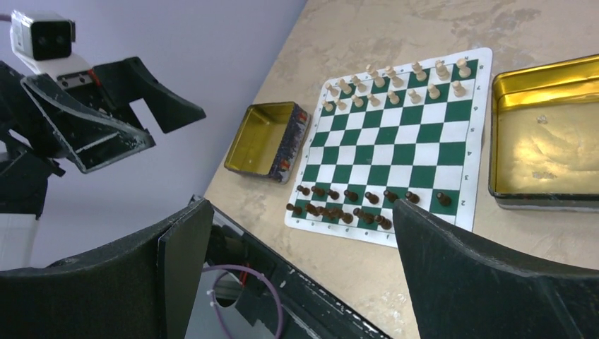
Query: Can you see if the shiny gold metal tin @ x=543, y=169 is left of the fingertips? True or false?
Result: false
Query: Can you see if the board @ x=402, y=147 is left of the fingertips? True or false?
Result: false
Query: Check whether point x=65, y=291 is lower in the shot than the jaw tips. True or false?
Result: true
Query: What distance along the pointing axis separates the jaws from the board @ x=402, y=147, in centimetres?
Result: approximately 26.9 centimetres
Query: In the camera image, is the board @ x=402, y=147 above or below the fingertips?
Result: above
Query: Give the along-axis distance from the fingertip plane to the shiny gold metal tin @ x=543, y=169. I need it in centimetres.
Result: approximately 15.5 centimetres
